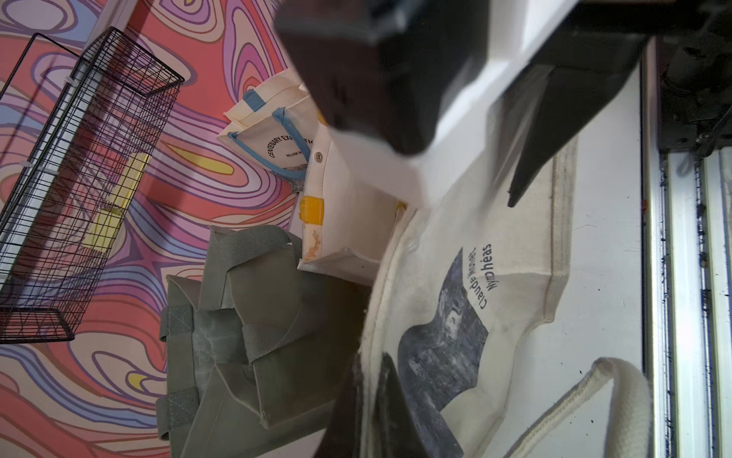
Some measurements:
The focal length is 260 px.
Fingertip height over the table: 36.6 centimeters
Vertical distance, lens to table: 45.8 centimeters
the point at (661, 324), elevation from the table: 0.0 centimeters
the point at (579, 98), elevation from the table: 34.8 centimeters
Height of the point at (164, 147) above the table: 29.3 centimeters
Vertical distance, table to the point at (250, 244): 25.6 centimeters
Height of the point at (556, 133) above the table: 33.4 centimeters
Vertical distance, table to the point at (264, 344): 27.6 centimeters
